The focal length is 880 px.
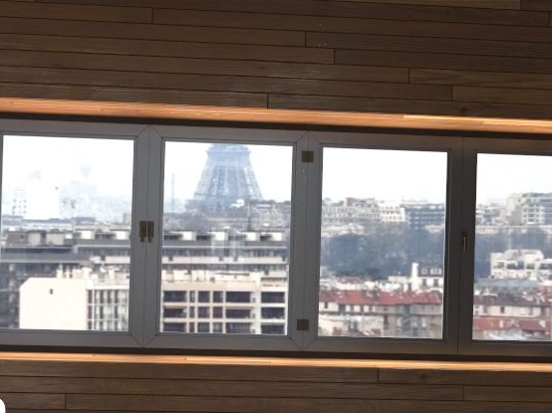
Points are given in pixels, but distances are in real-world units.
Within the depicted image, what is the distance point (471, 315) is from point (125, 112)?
2.43 metres

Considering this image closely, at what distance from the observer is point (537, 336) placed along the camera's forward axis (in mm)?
5443

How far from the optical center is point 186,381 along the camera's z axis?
4.82 m

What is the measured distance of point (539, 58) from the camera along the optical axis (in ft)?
16.7

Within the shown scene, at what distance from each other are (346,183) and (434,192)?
554 millimetres

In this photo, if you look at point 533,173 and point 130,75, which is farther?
point 533,173

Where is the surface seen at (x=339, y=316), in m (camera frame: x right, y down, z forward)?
(0.39, 0.68, 5.37)

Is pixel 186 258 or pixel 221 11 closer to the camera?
pixel 221 11

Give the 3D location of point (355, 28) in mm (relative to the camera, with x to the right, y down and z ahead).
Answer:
(444, -995, 5020)

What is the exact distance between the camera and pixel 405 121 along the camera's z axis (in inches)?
206

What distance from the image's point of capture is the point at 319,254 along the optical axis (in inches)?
212

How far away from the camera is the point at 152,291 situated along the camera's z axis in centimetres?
529

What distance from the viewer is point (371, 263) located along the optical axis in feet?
17.8

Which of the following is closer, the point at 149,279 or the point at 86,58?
the point at 86,58

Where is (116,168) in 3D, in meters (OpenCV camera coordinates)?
(-0.96, -0.23, 5.35)

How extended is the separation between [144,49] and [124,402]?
1948 millimetres

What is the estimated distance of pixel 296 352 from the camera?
5.33m

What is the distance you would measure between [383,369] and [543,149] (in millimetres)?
1762

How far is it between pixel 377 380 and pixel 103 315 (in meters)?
1.68

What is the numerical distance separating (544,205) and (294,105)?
1.75 m

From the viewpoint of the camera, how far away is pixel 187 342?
528 cm
